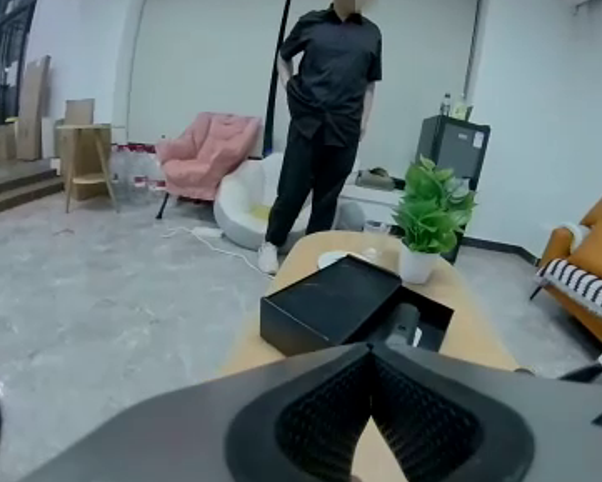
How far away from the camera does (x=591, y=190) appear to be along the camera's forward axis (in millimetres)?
1185

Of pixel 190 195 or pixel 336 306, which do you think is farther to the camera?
pixel 190 195

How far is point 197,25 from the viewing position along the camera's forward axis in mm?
2050

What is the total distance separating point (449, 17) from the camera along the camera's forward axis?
4.973 ft

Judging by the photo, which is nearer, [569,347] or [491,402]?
[491,402]

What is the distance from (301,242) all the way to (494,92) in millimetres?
2166

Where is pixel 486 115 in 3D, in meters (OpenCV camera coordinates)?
(1.529, -1.082, 1.617)

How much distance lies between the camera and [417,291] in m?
0.57

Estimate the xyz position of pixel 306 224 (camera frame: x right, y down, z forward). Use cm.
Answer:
(2.9, -10.4, 160.5)

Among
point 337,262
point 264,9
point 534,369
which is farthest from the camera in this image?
point 264,9

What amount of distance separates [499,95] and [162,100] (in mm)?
3270

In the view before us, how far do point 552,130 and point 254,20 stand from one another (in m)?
3.02

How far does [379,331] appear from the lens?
436 mm

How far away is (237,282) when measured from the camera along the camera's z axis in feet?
4.50

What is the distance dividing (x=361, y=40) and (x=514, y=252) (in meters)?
2.41

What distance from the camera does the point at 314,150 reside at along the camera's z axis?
1172 millimetres

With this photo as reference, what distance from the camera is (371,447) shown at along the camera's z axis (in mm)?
253

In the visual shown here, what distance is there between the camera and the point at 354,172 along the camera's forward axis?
2130 mm

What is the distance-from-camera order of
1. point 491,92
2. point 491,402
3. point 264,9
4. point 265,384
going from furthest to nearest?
1. point 264,9
2. point 491,92
3. point 265,384
4. point 491,402

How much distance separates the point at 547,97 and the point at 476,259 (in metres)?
1.70

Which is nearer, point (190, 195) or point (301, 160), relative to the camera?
point (301, 160)

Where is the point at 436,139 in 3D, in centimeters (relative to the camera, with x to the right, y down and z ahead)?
(85.8, -67.2, 140.6)

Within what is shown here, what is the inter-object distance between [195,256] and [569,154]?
10.477ft
